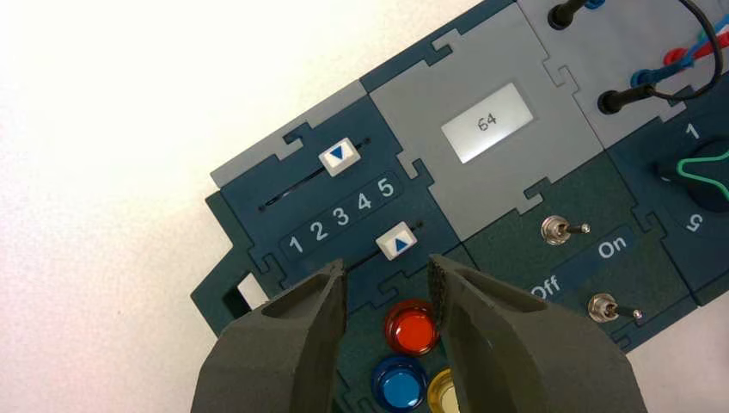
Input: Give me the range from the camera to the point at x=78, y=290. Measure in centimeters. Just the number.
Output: 29.4
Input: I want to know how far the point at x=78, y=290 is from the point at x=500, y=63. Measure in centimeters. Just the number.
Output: 35.0
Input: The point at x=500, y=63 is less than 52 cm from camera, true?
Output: yes
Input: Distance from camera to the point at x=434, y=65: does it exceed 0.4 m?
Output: no
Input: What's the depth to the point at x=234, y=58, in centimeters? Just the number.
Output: 29.4
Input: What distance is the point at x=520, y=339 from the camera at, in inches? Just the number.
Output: 3.0
